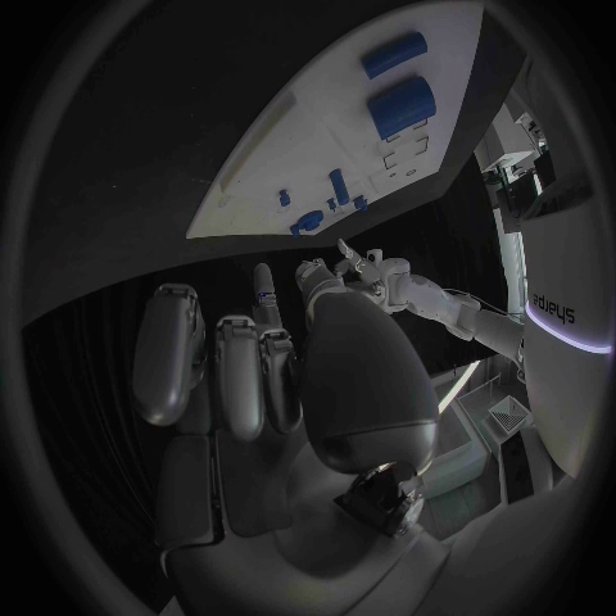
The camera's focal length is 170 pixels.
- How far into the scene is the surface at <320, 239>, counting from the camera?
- about 0.591m
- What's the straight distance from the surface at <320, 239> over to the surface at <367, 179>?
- about 0.331m
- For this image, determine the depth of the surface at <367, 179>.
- about 0.266m
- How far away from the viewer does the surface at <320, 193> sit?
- about 0.252m
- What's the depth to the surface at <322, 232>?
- about 0.522m
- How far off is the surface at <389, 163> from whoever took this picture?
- about 0.195m
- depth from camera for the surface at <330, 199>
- about 0.298m
